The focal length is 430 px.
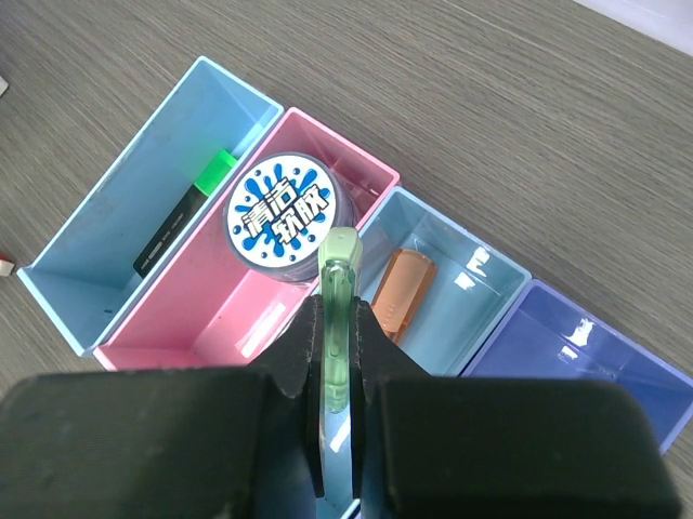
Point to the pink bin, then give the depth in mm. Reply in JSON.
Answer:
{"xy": [200, 319], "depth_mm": 275}

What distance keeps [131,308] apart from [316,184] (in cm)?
11.8

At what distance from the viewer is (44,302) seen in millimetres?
228

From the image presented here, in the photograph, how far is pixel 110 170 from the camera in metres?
0.245

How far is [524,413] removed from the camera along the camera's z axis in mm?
32

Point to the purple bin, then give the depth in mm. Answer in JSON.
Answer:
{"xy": [563, 351], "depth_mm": 229}

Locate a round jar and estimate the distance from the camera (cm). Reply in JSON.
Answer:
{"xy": [279, 214], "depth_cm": 21.0}

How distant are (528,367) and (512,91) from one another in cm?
17.3

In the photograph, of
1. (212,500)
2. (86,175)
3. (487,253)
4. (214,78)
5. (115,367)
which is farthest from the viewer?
(86,175)

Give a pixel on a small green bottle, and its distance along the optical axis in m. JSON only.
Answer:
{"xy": [338, 287], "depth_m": 0.144}

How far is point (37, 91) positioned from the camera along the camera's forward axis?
1.240 feet

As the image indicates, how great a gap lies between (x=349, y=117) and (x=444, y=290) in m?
0.139

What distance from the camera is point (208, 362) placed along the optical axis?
0.280 metres

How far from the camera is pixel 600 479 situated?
0.096 ft

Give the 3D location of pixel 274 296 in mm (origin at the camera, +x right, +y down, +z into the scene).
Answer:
(-48, 25, 278)

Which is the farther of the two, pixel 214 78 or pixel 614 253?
pixel 214 78

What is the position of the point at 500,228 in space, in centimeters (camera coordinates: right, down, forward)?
(9.2, -1.8, 25.6)

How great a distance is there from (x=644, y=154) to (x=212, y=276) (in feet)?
0.873

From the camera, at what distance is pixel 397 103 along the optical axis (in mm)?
290

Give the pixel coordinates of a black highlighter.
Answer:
(186, 216)

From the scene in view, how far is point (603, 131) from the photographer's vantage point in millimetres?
254

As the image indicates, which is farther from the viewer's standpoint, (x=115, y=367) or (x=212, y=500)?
(x=115, y=367)
